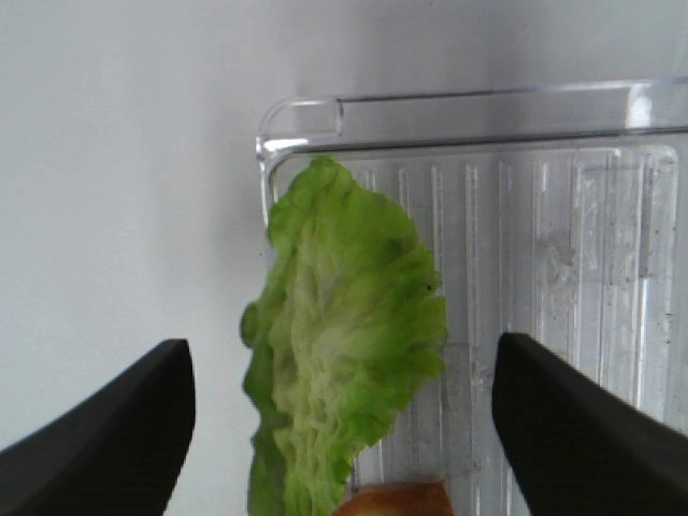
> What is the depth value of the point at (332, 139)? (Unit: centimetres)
17.5
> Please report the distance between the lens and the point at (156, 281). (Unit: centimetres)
18.4
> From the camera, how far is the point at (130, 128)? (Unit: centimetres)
17.4
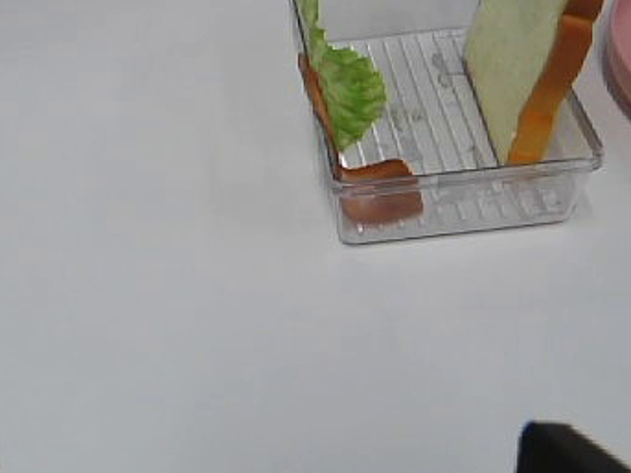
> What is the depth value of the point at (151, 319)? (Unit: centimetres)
44.1
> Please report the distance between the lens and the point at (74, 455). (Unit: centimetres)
39.1
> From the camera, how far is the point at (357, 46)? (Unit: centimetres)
59.0
